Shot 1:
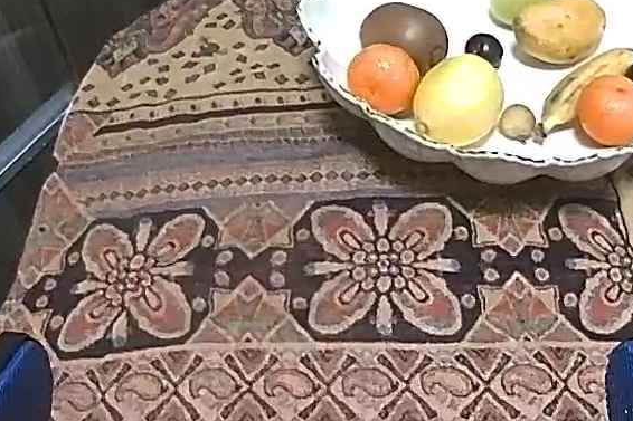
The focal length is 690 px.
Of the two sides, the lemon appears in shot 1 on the right.
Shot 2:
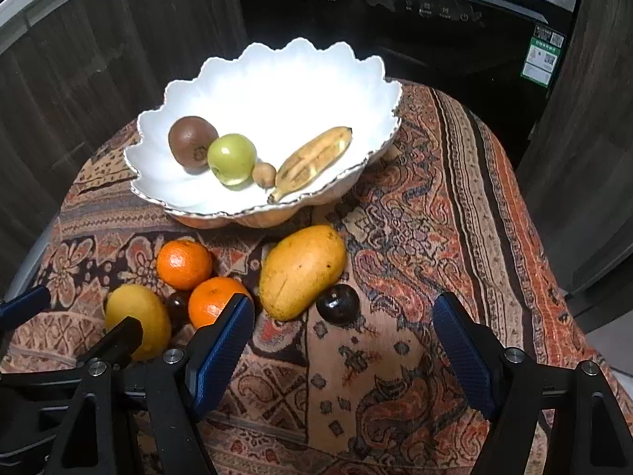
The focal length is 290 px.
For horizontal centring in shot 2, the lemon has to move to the right.
